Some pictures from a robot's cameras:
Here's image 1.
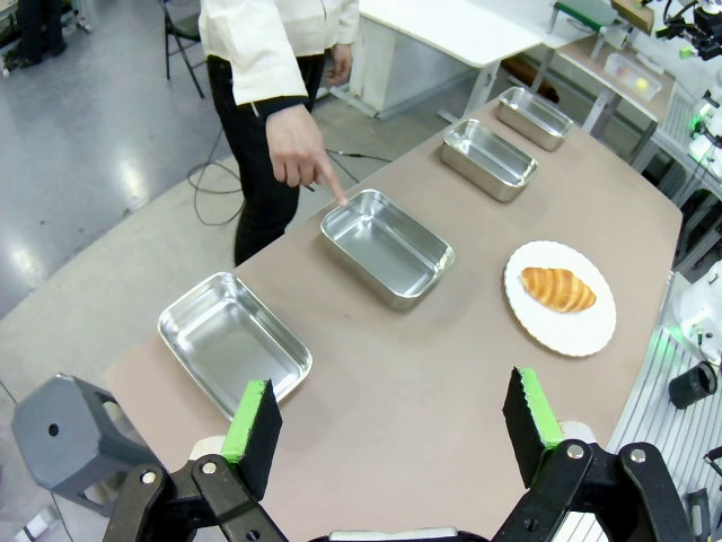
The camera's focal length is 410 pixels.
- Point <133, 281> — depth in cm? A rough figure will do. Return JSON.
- {"estimate_cm": 152}
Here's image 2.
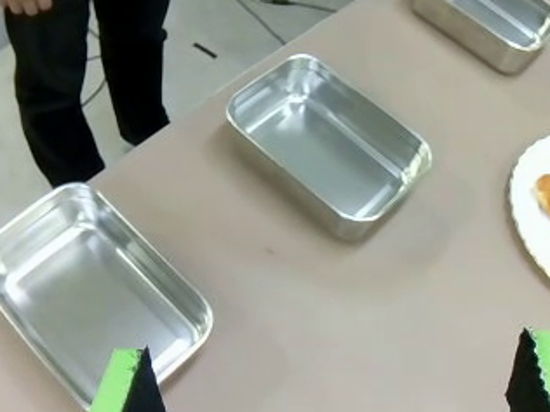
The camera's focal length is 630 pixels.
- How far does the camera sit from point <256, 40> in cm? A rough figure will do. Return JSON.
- {"estimate_cm": 196}
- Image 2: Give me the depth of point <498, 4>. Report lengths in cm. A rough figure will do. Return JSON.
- {"estimate_cm": 80}
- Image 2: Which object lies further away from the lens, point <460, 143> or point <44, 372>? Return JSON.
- {"estimate": "point <460, 143>"}
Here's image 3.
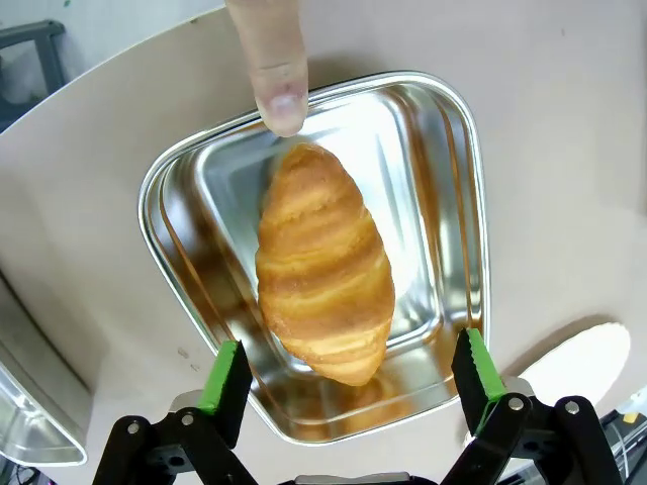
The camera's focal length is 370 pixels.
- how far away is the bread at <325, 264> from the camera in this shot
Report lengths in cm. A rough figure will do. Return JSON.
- {"estimate_cm": 15}
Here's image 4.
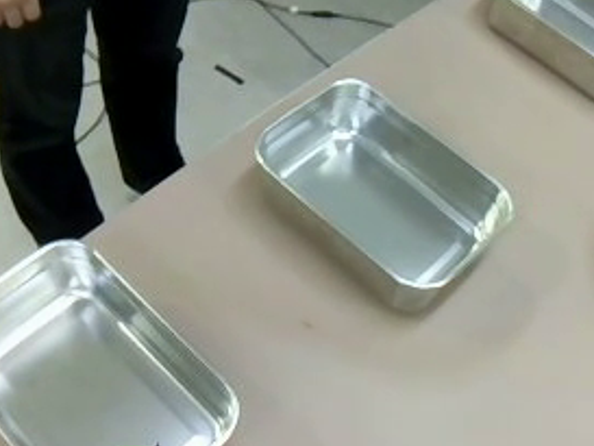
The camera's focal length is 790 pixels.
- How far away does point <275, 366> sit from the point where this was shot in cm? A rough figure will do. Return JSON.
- {"estimate_cm": 55}
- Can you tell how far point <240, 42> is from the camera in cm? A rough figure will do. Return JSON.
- {"estimate_cm": 201}
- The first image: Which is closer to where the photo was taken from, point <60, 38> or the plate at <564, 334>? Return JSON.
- {"estimate": "plate at <564, 334>"}
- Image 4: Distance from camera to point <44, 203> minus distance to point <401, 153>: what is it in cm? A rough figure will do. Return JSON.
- {"estimate_cm": 72}
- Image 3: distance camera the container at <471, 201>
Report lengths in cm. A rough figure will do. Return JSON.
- {"estimate_cm": 14}
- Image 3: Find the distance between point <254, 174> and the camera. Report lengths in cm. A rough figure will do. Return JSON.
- {"estimate_cm": 17}
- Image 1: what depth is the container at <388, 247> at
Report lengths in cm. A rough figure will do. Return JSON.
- {"estimate_cm": 64}
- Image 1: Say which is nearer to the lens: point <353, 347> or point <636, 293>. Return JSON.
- {"estimate": "point <353, 347>"}
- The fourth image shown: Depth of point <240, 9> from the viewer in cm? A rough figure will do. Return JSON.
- {"estimate_cm": 208}
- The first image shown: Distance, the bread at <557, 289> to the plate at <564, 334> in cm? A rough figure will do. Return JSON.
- {"estimate_cm": 7}
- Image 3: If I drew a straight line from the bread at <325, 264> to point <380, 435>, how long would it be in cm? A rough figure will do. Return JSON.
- {"estimate_cm": 23}
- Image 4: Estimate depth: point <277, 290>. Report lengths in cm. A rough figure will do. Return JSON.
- {"estimate_cm": 59}
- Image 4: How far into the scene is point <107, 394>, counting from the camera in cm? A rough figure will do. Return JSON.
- {"estimate_cm": 52}
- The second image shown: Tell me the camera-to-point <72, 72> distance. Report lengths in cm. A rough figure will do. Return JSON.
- {"estimate_cm": 114}
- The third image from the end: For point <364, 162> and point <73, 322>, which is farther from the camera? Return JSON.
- {"estimate": "point <364, 162>"}
